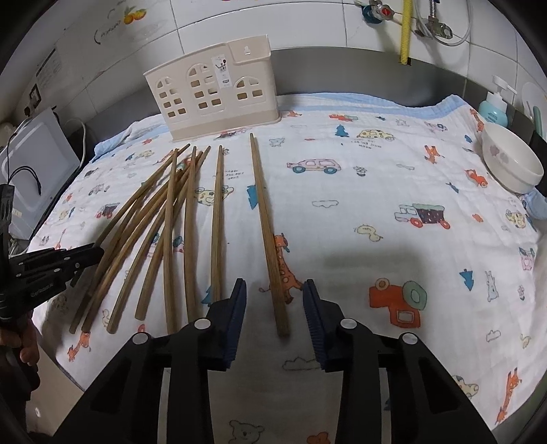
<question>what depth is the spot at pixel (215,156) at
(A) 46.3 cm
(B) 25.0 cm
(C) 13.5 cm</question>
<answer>(B)</answer>
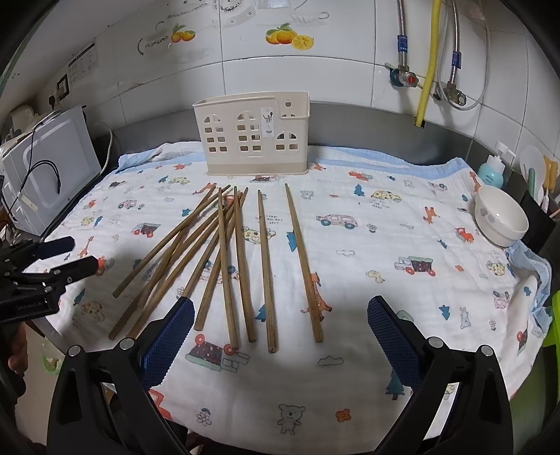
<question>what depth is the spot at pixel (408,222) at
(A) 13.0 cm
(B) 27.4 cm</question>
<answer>(B)</answer>
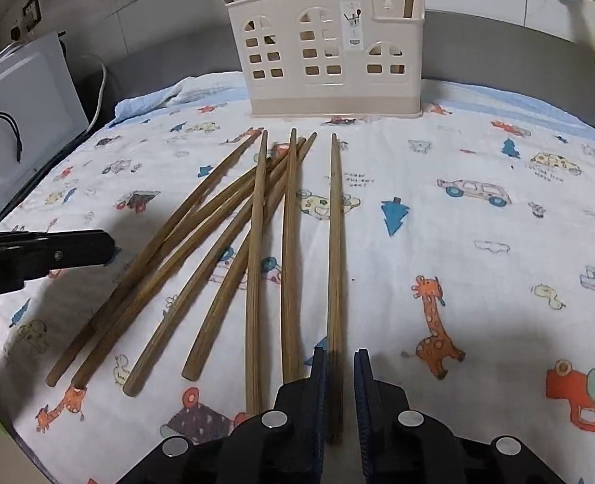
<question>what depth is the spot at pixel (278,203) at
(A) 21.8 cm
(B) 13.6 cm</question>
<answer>(A)</answer>
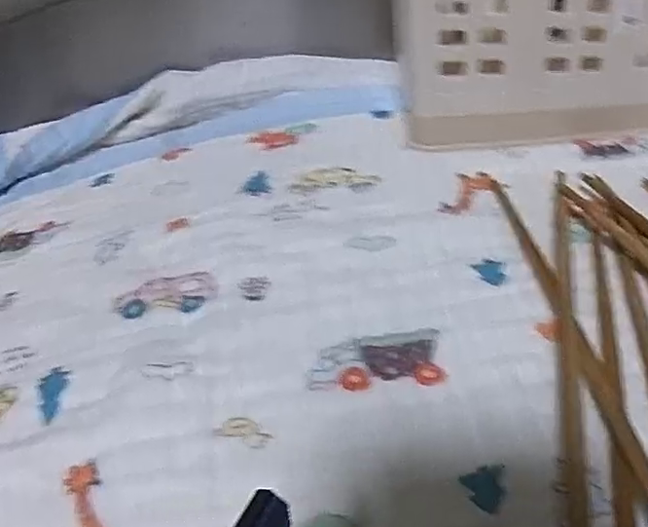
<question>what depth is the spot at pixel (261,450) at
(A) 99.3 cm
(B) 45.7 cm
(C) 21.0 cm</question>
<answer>(C)</answer>
